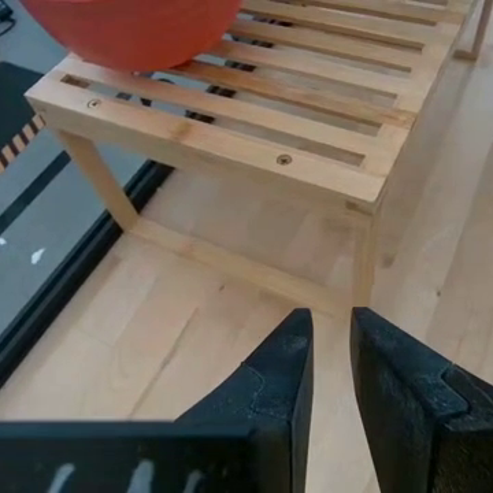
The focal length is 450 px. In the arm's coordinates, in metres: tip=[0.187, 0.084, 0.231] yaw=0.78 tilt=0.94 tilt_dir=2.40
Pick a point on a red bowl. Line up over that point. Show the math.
Red bowl: pixel (128, 34)
Going straight down, the gripper lands at: (337, 468)
Offset right in the image: about -0.098 m
Offset up in the image: about 0.177 m
Image right, in the arm's axes = (cos(yaw), sin(yaw)) = (cos(0.78), sin(0.78)) = (0.711, 0.703)
Image up, in the arm's axes = (-sin(yaw), cos(yaw)) = (-0.703, 0.711)
Move = offset right * image right + offset up * image up = -0.098 * (0.711, 0.703) + 0.177 * (-0.703, 0.711) = (-0.194, 0.057) m
Goal = tip + move = (0.187, 0.084) + (-0.194, 0.057) = (-0.007, 0.141) m
Distance to move = sqrt((-0.194)^2 + 0.057^2) = 0.202 m
Already lined up (within 0.02 m)? 0.202 >= 0.02, so no
